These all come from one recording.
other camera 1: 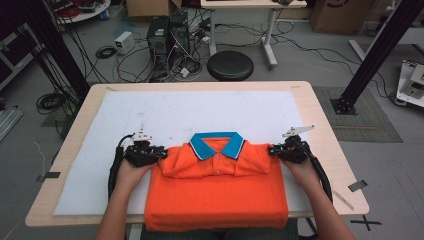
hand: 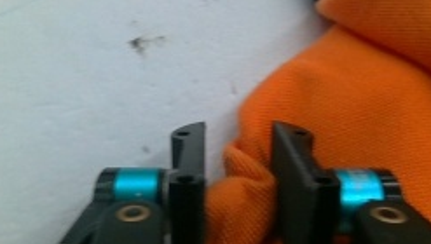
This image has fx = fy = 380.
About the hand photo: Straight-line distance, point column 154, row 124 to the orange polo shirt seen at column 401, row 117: 7.3 cm.
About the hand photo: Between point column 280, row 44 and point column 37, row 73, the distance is 9.0 cm.
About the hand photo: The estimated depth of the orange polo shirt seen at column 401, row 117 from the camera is 10.1 cm.
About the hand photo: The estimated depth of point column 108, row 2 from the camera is 15.1 cm.
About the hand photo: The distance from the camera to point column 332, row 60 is 12.5 cm.
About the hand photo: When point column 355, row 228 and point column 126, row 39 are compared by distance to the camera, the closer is point column 355, row 228.
